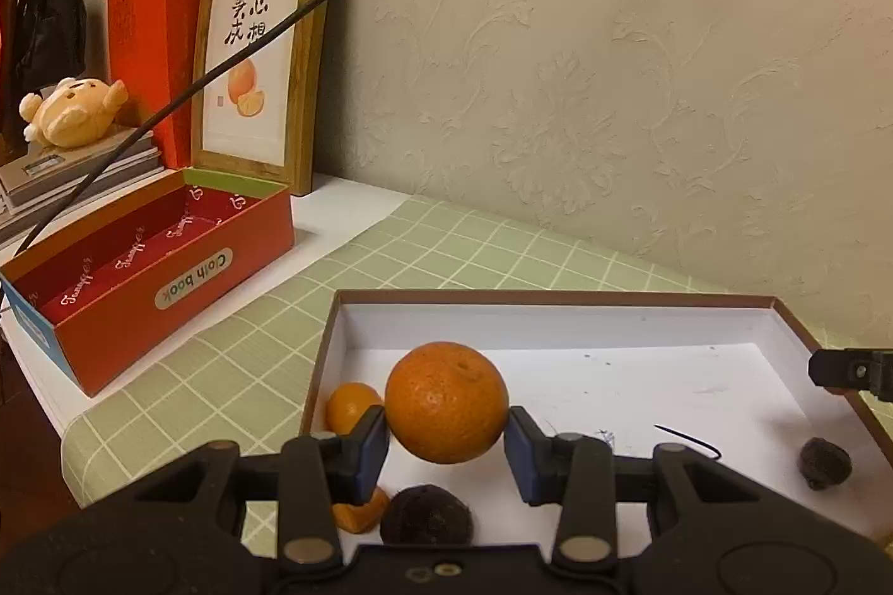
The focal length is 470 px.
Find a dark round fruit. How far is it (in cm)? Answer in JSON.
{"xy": [423, 515], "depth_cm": 18.0}
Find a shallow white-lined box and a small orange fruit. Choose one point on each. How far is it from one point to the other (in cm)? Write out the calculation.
Shallow white-lined box: pixel (602, 365), depth ≈ 29.9 cm
Small orange fruit: pixel (448, 399), depth ≈ 13.3 cm
Offset in the image plane ≈ 10.3 cm
Depth offset = 29.9 - 13.3 = 16.6 cm
Total distance = √(offset in the image plane² + depth offset²) = √(10.3² + 16.6²) = 19.5 cm
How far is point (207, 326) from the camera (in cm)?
31.4
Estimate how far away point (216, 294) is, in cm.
33.8
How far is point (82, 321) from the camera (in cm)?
22.5
